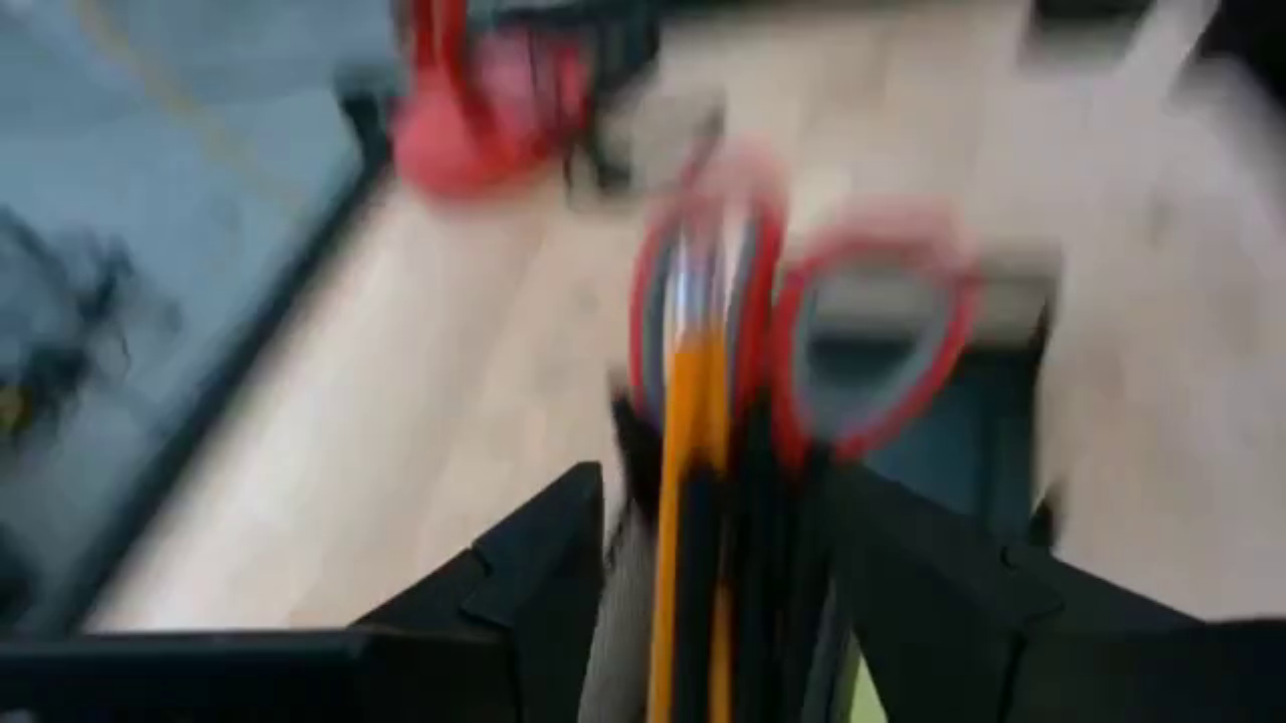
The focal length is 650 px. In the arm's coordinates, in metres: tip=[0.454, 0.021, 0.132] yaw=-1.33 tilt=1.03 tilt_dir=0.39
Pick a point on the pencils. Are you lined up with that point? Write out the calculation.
Pencils: at (684, 462)
Spot straight below the gripper: (708, 481)
Offset right in the picture ~ -0.003 m
Offset up in the picture ~ 0.003 m
Picture right, in the arm's axes = (cos(yaw), sin(yaw)) = (cos(-1.33), sin(-1.33)) = (0.238, -0.971)
Picture up, in the arm's axes = (-sin(yaw), cos(yaw)) = (0.971, 0.238)
Move = offset right * picture right + offset up * picture up = -0.003 * (0.238, -0.971) + 0.003 * (0.971, 0.238) = (0.002, 0.004) m
Goal = tip + move = (0.454, 0.021) + (0.002, 0.004) = (0.456, 0.025) m
Distance to move = sqrt(0.002**2 + 0.004**2) = 0.004 m
Lined up (within 0.02 m)? 0.004 < 0.02, so yes
